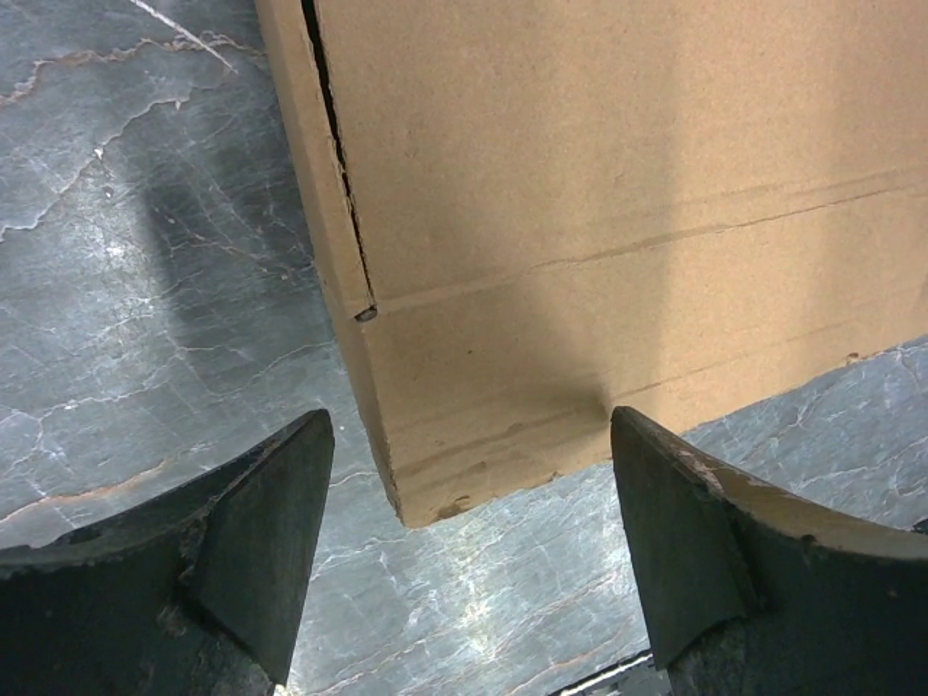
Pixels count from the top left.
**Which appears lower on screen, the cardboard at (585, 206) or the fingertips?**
the fingertips

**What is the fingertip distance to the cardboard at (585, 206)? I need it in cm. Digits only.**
6.2

